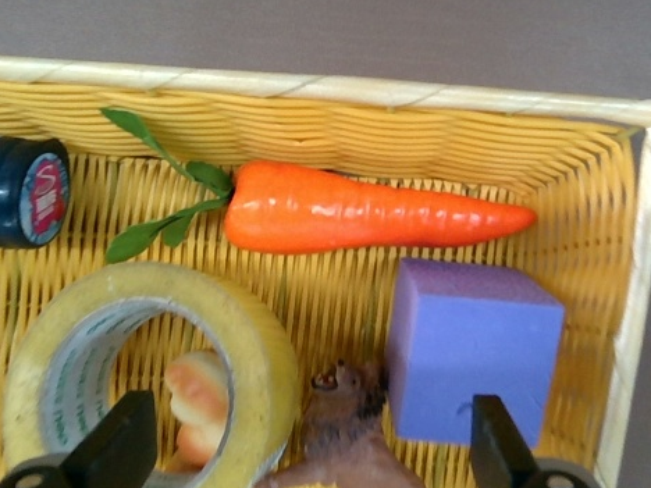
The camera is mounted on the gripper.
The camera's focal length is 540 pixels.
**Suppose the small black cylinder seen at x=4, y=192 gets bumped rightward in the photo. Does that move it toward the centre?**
yes

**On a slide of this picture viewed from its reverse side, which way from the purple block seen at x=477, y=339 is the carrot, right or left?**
right

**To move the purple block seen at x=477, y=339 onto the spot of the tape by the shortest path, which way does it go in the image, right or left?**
left

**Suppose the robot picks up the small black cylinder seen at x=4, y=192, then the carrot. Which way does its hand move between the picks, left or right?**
right

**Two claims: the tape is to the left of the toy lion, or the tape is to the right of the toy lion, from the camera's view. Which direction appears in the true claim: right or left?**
left

